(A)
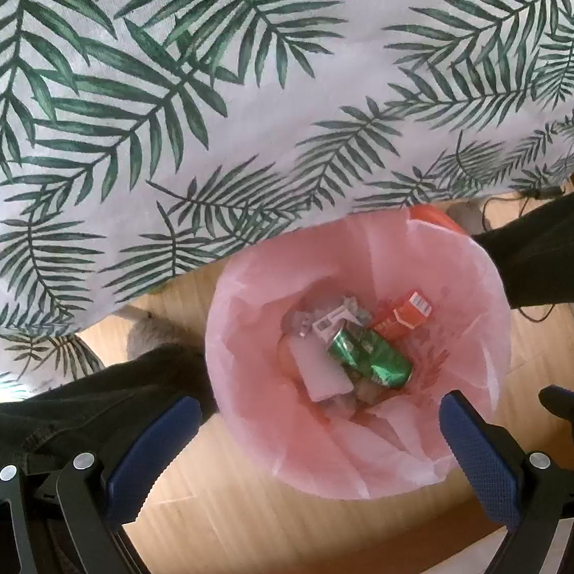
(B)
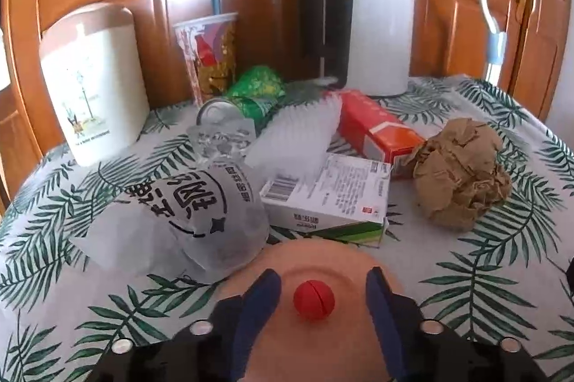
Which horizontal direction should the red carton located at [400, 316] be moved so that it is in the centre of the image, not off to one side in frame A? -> left
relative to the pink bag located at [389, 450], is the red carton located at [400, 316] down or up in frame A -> up
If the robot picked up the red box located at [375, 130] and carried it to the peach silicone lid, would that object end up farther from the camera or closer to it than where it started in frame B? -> closer
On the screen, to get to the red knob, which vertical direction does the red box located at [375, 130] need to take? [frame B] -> down
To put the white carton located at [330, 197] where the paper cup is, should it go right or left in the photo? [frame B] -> left
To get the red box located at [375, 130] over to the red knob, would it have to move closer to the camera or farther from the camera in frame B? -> closer
